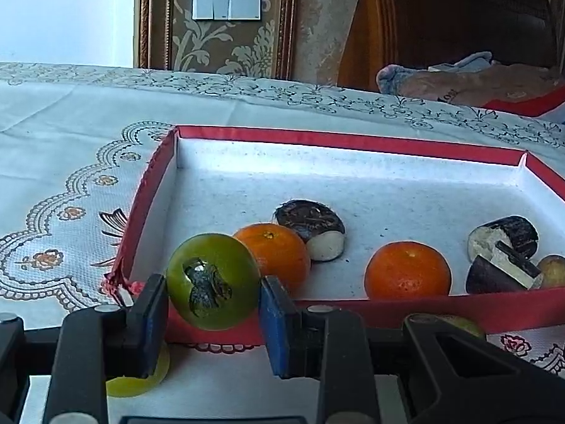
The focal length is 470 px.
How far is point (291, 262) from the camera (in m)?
0.215
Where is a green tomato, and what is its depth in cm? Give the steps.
Pixel: (212, 275)
Opposite edges: (191, 237), (235, 325)
Apparent size = √((235 − 191)² + (325 − 237)²) = 98 px
Actual size ≈ 3.1 cm
Depth = focal length × actual size ÷ apparent size = 470 × 3.1 ÷ 98 = 14.9 cm
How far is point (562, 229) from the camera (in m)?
0.298
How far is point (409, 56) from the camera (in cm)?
125.7
